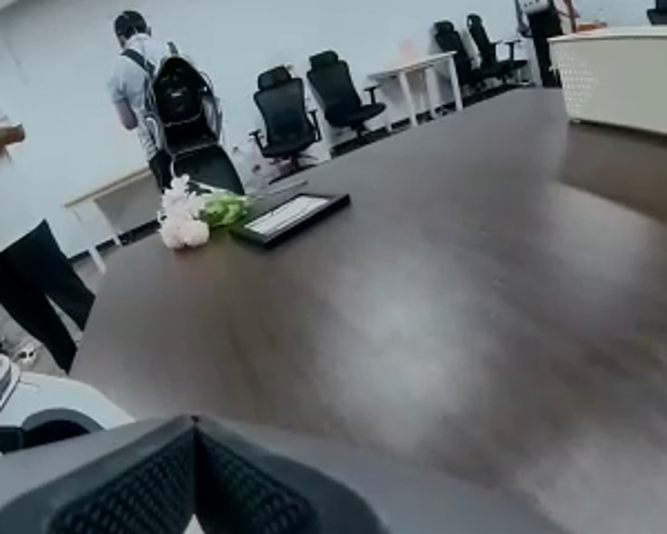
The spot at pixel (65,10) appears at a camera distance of 205.1 cm.
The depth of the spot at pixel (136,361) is 27.6 cm.
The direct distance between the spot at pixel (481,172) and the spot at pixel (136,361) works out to 49.2 cm.
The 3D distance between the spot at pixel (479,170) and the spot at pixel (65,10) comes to 390.4 cm.
